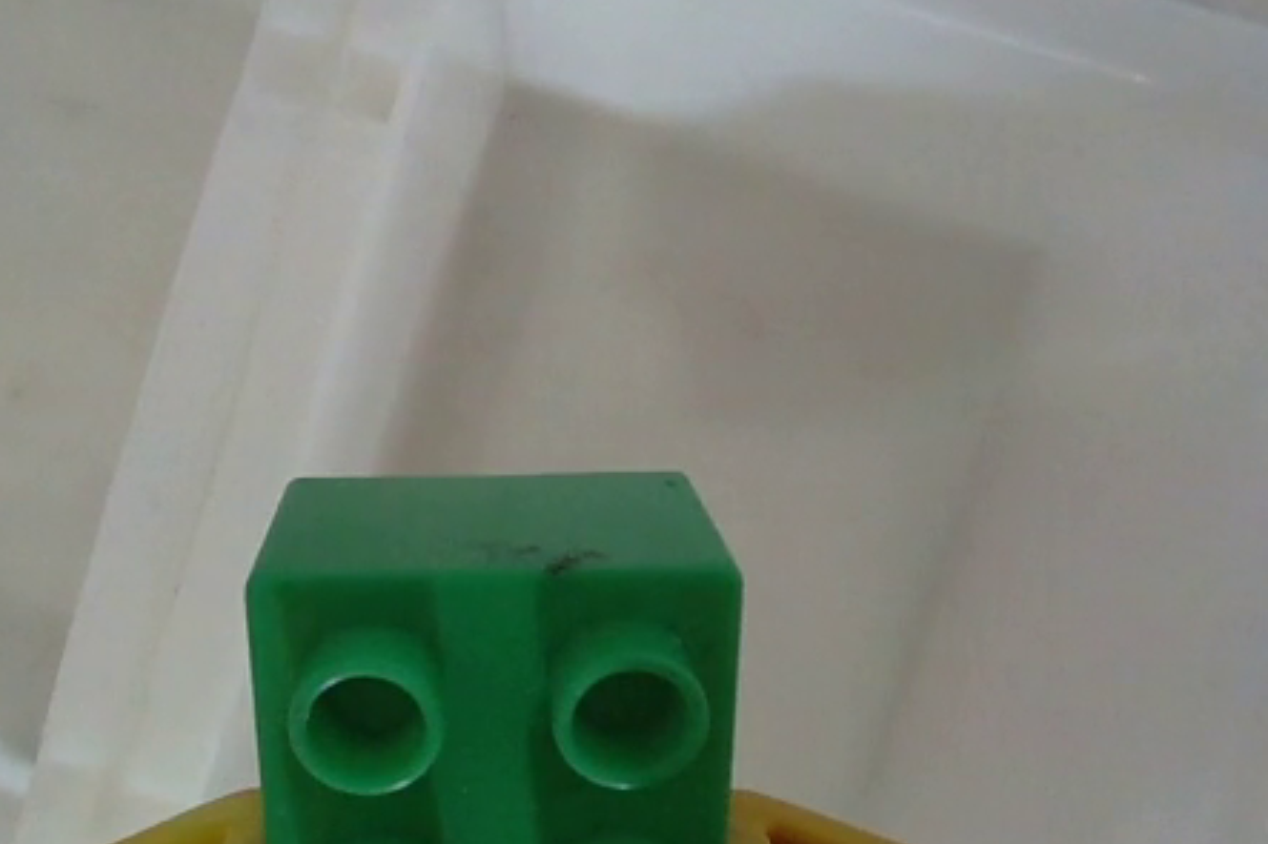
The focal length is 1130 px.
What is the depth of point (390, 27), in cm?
12.9
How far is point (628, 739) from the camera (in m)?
0.073
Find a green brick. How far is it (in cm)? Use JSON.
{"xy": [499, 659], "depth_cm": 7.2}
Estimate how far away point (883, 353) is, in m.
0.198
